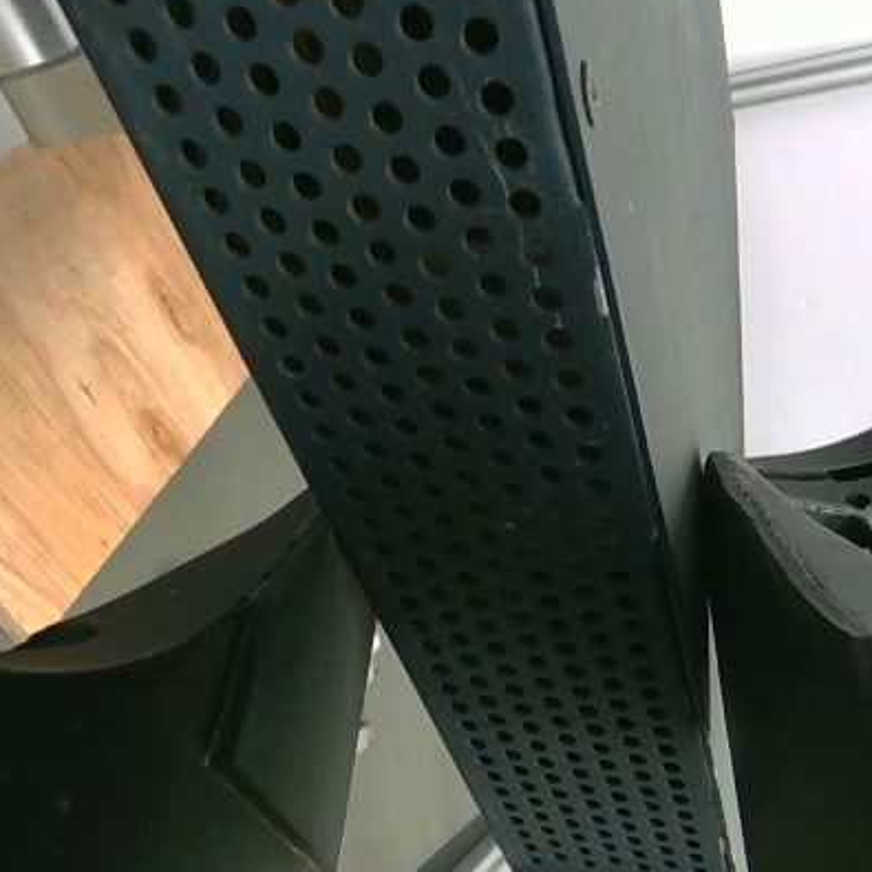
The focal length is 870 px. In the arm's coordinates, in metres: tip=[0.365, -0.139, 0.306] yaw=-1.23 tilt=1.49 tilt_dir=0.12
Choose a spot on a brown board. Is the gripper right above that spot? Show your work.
Brown board: at (29, 360)
Where the gripper would land: left of the image
Offset right in the image ≈ 0.095 m
Offset up in the image ≈ 0.114 m
Image right, in the arm's axes = (cos(yaw), sin(yaw)) = (cos(-1.23), sin(-1.23)) = (0.334, -0.942)
Image up, in the arm's axes = (-sin(yaw), cos(yaw)) = (0.942, 0.334)
Move = offset right · image right + offset up · image up = 0.095 · (0.334, -0.942) + 0.114 · (0.942, 0.334) = (0.139, -0.051) m
New position = tip + move = (0.365, -0.139) + (0.139, -0.051) = (0.504, -0.190) m
Length of the move = √(0.139² + (-0.051)²) = 0.148 m
Lined up (within 0.02 m)? 0.148 ≥ 0.02, so no
